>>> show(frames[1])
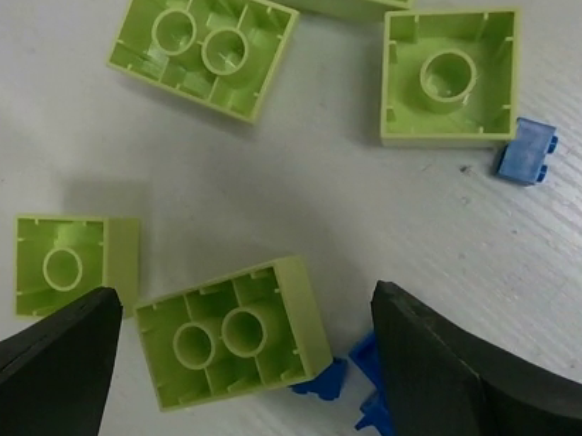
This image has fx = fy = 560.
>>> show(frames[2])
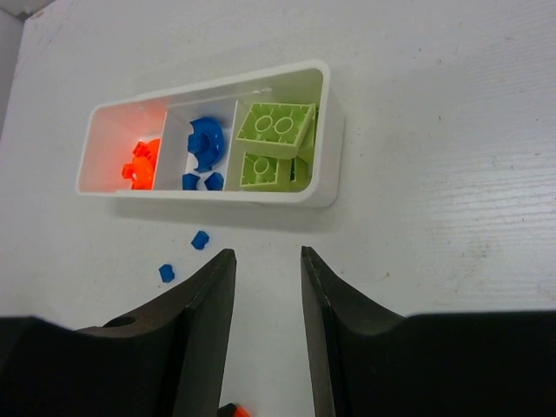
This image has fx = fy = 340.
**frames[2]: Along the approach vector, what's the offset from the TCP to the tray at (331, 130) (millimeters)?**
The tray at (331, 130) is 114 mm ahead.

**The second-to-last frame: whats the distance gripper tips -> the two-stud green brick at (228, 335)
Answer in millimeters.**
It measures 11 mm.

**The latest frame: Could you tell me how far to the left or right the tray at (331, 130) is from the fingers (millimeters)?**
42 mm right, more or less.

